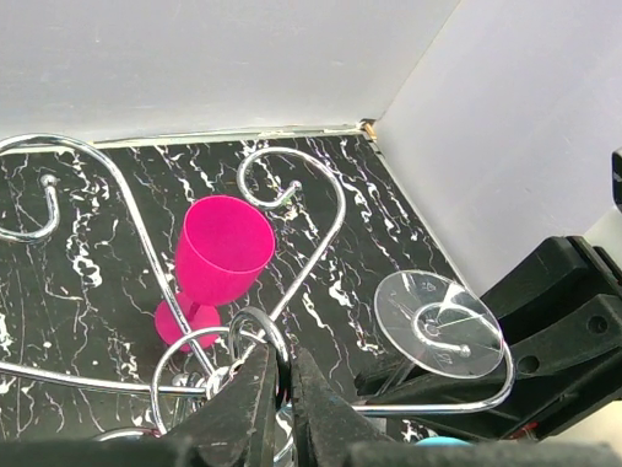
the disc located at [438, 325] approach depth from the gripper tips: 4 cm.
gripper lateral delta to the disc located at [438, 325]: 7 cm right.
